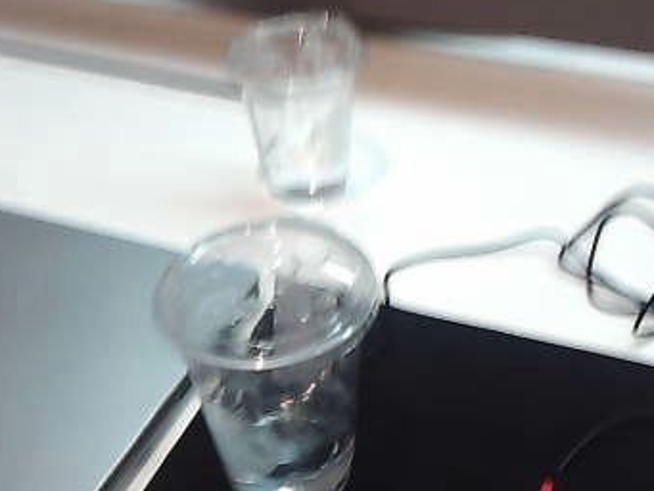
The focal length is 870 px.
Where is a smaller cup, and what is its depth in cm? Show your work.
Pixel: (298, 62)
Endpoints: (292, 13), (303, 199)
Size in pixels = sqrt((303 - 292)^2 + (199 - 13)^2) = 186 px
Actual size ≈ 12.8 cm
Distance = focal length * actual size / size in pixels = 870 * 12.8 / 186 = 59.9 cm
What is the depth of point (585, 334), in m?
0.524
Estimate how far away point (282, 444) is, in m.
0.393
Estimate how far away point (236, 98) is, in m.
0.756
